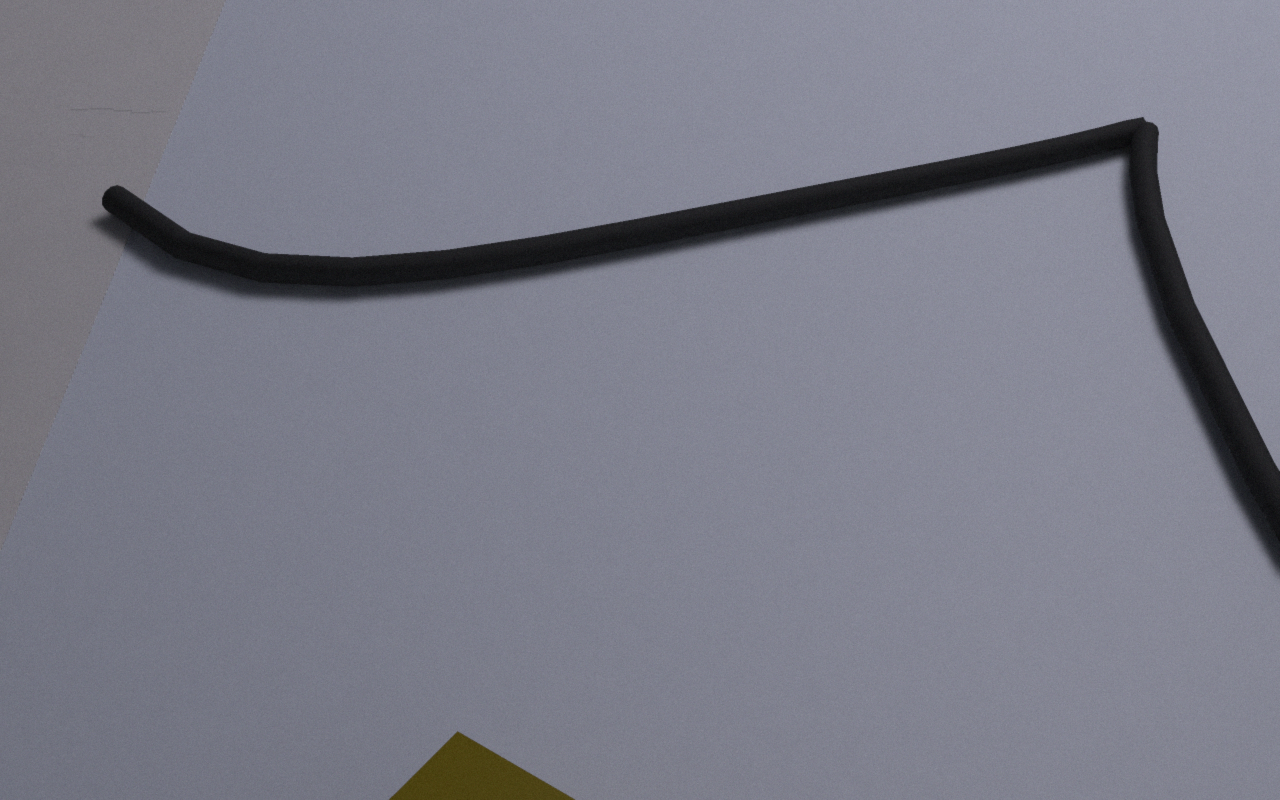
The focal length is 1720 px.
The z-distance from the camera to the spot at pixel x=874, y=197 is 310 millimeters.
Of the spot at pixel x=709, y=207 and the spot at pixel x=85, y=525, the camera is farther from the spot at pixel x=709, y=207.
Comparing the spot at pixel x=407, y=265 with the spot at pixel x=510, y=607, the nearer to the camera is the spot at pixel x=510, y=607.
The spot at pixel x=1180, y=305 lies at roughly 282 millimeters from the camera.
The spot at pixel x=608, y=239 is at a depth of 293 millimeters.
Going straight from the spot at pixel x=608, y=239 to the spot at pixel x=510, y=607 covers 85 millimeters.
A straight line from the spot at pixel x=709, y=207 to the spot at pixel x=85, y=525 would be 119 millimeters long.
